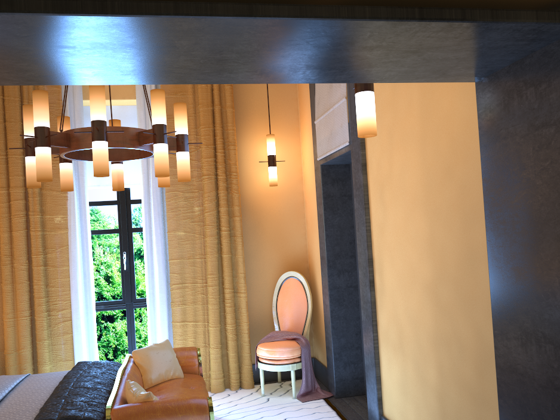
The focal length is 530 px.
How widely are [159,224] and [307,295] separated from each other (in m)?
1.65

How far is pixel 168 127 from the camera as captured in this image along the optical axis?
17.4 feet

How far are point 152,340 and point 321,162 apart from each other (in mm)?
2426

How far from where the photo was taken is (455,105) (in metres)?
2.65

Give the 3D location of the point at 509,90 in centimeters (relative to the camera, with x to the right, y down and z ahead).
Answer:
(81, -42, 188)

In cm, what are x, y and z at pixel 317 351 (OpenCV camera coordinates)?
(40, 148, 551)

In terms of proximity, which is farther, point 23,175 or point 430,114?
point 23,175

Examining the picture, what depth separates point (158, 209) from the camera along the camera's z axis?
17.2 feet

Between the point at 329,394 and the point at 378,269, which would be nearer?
the point at 378,269

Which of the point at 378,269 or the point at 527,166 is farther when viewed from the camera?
the point at 378,269

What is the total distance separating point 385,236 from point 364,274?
0.45 metres

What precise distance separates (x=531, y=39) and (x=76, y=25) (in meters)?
1.30

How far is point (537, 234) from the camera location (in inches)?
69.8

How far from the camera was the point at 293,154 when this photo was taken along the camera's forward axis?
18.8ft

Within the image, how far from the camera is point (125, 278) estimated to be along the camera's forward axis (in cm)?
553

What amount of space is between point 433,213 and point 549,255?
122 cm

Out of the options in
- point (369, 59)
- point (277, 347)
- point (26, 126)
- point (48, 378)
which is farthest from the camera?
point (277, 347)

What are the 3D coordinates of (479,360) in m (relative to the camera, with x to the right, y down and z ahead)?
(0.96, 0.73, 2.56)

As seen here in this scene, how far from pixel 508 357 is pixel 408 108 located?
1.67m

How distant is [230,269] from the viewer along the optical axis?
209 inches

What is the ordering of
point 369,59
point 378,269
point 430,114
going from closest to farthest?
point 369,59 < point 430,114 < point 378,269

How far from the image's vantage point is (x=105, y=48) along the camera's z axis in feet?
4.81

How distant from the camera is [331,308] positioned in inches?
192
